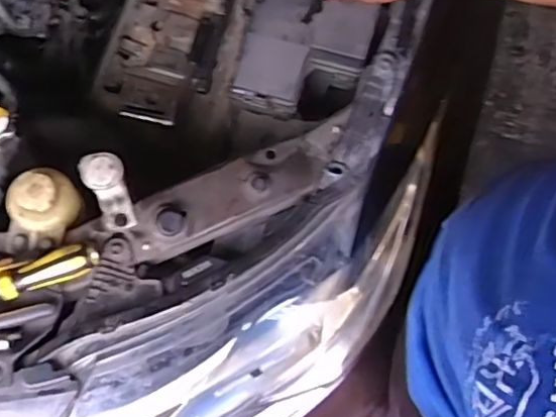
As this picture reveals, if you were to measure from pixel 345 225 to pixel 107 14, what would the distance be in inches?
23.71

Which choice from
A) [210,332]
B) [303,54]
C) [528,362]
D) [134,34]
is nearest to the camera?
[528,362]

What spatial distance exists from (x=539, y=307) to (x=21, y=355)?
0.484 meters

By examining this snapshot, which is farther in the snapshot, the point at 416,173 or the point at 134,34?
the point at 134,34

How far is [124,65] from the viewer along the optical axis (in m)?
0.911

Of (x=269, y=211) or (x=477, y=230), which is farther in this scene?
(x=269, y=211)

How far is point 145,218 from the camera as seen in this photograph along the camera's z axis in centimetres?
62.4

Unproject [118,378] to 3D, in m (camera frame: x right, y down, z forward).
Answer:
(-0.161, 0.171, 0.580)

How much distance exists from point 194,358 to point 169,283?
81 mm

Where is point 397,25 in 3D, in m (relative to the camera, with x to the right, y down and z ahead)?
(0.127, -0.200, 0.669)

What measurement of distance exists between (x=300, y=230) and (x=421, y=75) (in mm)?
1635

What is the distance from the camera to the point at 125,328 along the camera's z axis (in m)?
0.580

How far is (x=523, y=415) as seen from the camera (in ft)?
0.869

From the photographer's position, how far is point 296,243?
2.043ft

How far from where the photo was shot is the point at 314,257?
62.4 centimetres

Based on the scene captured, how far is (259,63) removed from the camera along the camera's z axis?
2.271 ft

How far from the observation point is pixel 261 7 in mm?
689

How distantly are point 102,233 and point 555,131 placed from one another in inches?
67.58

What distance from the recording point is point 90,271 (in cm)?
60.5

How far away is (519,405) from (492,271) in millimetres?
119

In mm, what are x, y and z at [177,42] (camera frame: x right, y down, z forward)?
(-162, -263, 922)

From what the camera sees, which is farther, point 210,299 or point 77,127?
point 77,127

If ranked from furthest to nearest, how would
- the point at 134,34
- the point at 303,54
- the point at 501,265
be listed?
the point at 134,34, the point at 303,54, the point at 501,265
